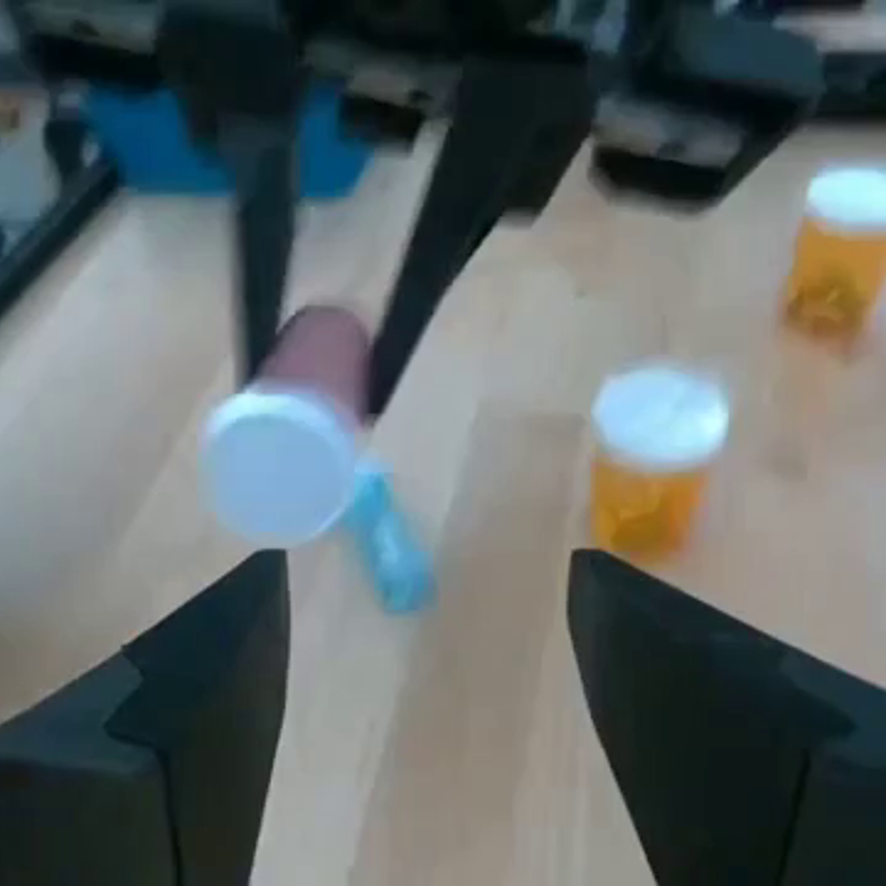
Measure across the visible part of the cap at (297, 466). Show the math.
Actual span ≈ 2.6 cm
Opposite edges: (203, 466), (358, 466)
Span in the image = 358 − 203 = 155 px
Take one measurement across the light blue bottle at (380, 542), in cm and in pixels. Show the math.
Actual span ≈ 2.4 cm
Opposite edges: (360, 553), (412, 526)
Span in the image = √((412 − 360)² + (553 − 526)²) = 59 px
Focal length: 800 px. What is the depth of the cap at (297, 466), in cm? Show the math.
Depth = focal length × actual span / span in the image = 800 × 2.6 / 155 = 13.4 cm
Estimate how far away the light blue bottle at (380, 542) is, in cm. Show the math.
Depth = focal length × actual span / span in the image = 800 × 2.4 / 59 = 32.5 cm
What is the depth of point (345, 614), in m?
0.32
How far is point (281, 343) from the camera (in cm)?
16.6
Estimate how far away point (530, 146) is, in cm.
16.6
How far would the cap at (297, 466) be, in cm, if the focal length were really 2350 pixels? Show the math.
Depth = focal length × actual span / span in the image = 2350 × 2.6 / 155 = 39.4 cm
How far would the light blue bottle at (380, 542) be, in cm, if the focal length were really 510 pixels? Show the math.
Depth = focal length × actual span / span in the image = 510 × 2.4 / 59 = 20.7 cm
